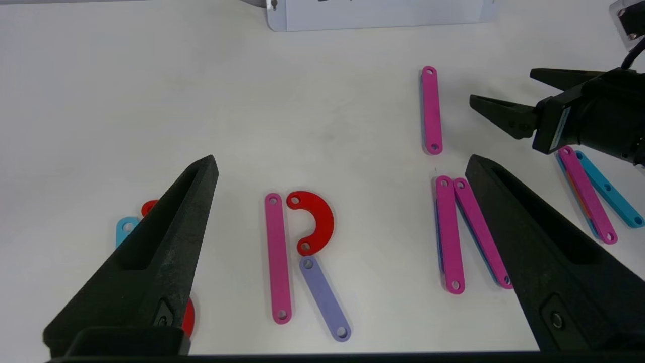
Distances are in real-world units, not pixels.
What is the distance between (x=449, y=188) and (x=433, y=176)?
0.95 inches

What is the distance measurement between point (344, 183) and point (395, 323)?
154mm

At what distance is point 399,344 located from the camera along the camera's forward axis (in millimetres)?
314

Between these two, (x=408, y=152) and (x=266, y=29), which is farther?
(x=266, y=29)

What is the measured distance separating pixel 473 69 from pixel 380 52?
139mm

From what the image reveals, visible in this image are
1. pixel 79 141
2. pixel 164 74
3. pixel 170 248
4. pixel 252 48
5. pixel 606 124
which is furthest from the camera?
pixel 252 48

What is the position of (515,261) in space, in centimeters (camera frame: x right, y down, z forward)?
(5.8, 2.4, 9.5)

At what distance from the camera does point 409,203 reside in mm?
371

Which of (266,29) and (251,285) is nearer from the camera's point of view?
(251,285)

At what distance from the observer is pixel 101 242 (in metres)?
0.313

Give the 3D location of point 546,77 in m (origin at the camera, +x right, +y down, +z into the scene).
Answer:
(0.290, -0.129, 0.411)

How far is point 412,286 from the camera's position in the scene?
337 millimetres

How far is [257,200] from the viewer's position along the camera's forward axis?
34.9 centimetres

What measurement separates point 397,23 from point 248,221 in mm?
361

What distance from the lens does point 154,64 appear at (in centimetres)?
39.9

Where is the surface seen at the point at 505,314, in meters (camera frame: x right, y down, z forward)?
(0.196, 0.143, 0.338)

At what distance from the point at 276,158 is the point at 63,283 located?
0.235 meters

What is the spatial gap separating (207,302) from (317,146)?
20.2 centimetres

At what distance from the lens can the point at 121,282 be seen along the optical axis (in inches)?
2.77

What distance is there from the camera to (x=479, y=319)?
0.333 metres

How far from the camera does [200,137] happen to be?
1.210 ft

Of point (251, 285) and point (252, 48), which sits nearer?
point (251, 285)

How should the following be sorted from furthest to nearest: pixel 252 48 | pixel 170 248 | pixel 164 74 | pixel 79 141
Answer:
pixel 252 48 > pixel 164 74 > pixel 79 141 > pixel 170 248
